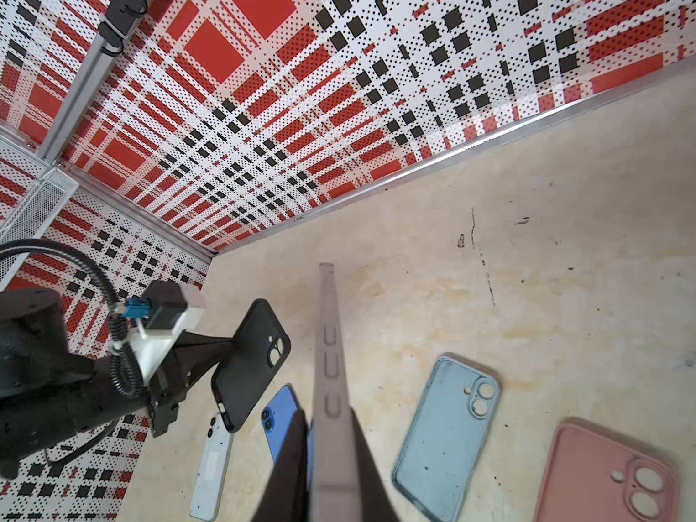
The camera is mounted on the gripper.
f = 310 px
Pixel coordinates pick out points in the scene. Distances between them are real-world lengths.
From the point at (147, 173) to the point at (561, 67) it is 82.1 centimeters.
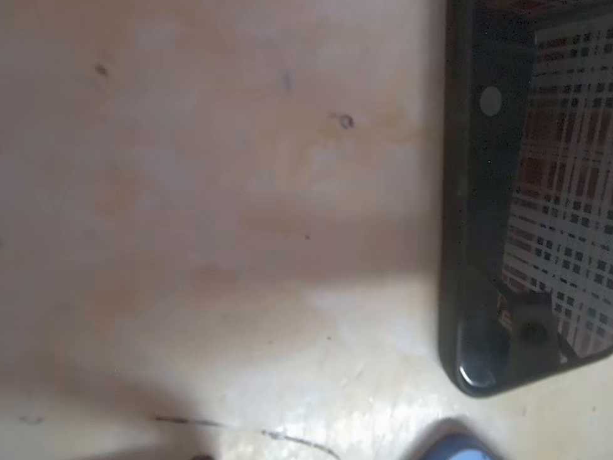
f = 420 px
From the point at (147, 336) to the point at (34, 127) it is 4.1 centimeters.
